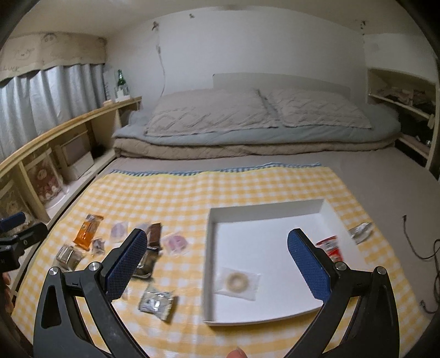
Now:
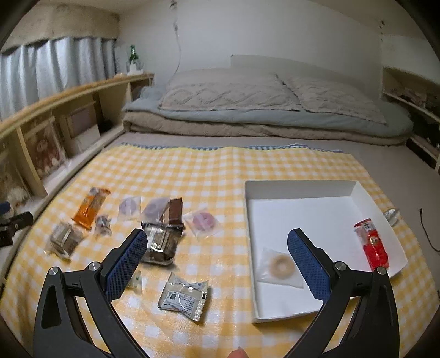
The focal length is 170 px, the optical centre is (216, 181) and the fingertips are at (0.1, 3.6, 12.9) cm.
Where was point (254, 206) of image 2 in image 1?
[220, 229]
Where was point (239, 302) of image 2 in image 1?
[198, 308]
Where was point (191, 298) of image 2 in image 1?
[161, 303]
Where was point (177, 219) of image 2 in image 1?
[156, 241]
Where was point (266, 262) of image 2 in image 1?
[223, 278]
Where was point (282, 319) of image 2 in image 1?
[234, 324]
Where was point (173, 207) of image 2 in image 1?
[153, 231]
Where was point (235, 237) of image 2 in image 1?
[201, 256]
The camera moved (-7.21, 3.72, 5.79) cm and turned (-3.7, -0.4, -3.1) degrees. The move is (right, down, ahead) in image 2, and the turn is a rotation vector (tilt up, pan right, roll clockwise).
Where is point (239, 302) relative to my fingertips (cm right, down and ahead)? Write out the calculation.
Same point in image 1: (198, 308)
Lens distortion: too large to triangulate
Depth by eye ≈ 19.0 cm
Right of the camera ≈ 3.2 cm
Down from the camera ≈ 16.8 cm
From the fingertips = (right, down, depth) - fingertips = (3.2, 16.8, 19.0) - (0.1, 3.6, 12.9) = (3.1, 13.2, 6.1) cm
If I closed now, would that point be between the fingertips? no
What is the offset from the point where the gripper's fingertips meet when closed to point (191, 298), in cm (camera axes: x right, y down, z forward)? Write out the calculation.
Same point in image 1: (161, 303)
Lens distortion: too large to triangulate
Depth by eye ≈ 18.1 cm
Right of the camera ≈ -3.3 cm
Down from the camera ≈ 15.3 cm
From the fingertips = (right, down, depth) - fingertips = (-3.3, 15.3, 18.1) - (0.1, 3.6, 12.9) = (-3.4, 11.7, 5.2) cm
If I closed now, would that point be between the fingertips? no
